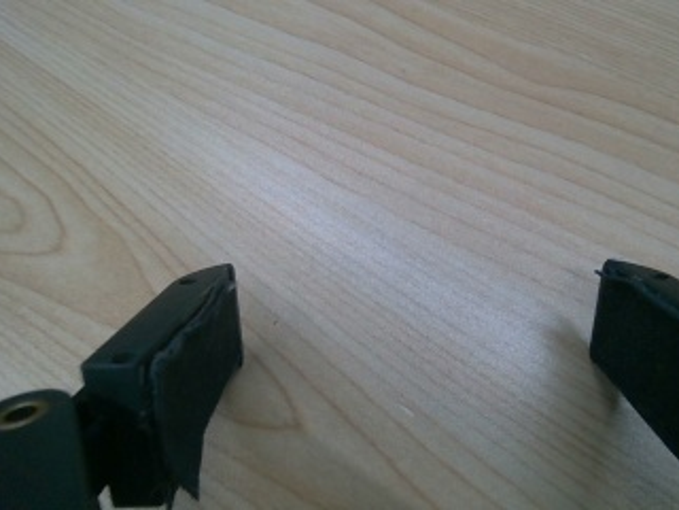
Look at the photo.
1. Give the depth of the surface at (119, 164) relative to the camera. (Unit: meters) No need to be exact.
0.14 m
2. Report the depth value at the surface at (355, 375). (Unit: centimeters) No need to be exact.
11 cm
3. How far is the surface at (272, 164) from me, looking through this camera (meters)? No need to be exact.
0.14 m
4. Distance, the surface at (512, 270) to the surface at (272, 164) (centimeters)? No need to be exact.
7 cm
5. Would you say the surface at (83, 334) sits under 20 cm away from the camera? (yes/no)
yes
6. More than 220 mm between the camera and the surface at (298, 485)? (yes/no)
no
